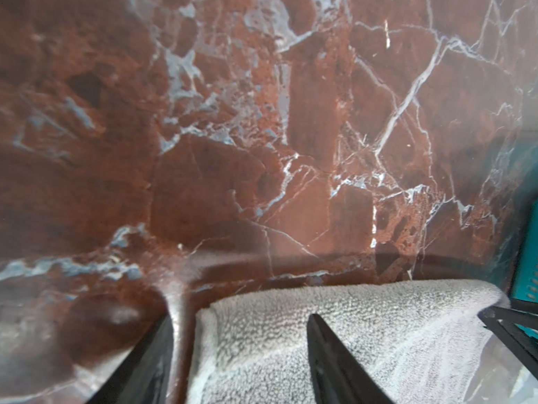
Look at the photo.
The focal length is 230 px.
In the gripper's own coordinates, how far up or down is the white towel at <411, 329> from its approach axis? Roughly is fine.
Move the gripper 7 centimetres down.
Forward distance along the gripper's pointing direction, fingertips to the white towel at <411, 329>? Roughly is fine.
4 centimetres or so.
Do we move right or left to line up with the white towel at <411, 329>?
Looks like right.
